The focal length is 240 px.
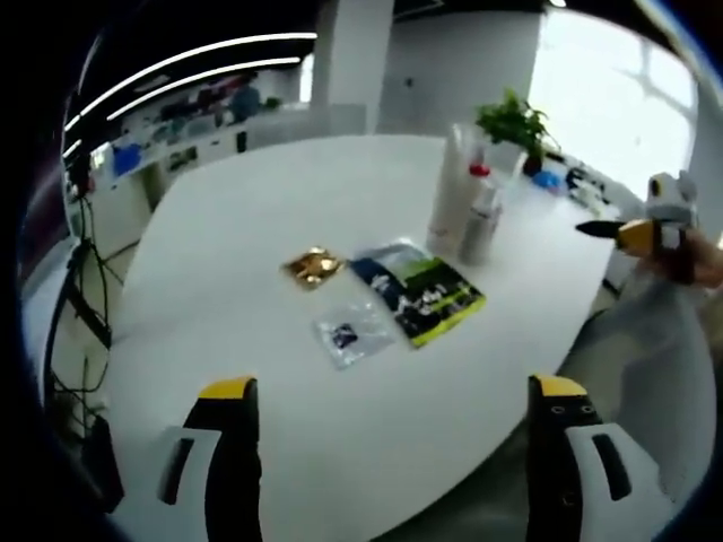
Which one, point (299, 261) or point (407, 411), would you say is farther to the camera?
point (299, 261)

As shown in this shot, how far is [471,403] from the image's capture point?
18.6 cm

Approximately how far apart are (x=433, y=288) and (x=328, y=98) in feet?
8.813

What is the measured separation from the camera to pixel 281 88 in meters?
3.669

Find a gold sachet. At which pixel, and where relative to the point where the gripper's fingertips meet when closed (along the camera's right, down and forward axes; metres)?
[313,267], offset (-0.089, -0.065, 0.175)

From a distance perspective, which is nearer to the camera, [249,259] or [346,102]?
[249,259]

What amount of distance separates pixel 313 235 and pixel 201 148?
7.002 ft

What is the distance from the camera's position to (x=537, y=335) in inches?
9.68

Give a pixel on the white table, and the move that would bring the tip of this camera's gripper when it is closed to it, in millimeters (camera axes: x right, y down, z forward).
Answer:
(260,225), offset (-212, -141, 242)

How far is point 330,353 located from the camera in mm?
214

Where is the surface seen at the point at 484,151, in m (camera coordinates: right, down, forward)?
(0.137, -0.175, 0.279)

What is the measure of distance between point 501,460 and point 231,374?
0.257 m

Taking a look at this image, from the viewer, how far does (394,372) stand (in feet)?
0.679

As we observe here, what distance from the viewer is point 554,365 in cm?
21.5

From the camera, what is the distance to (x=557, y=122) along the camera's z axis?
140.8 centimetres

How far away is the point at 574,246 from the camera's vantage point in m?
0.436

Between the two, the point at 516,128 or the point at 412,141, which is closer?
the point at 516,128

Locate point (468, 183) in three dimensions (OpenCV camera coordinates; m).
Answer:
(0.112, -0.127, 0.292)

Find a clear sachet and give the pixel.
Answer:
(351, 333)

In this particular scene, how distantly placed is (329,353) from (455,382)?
0.399 ft
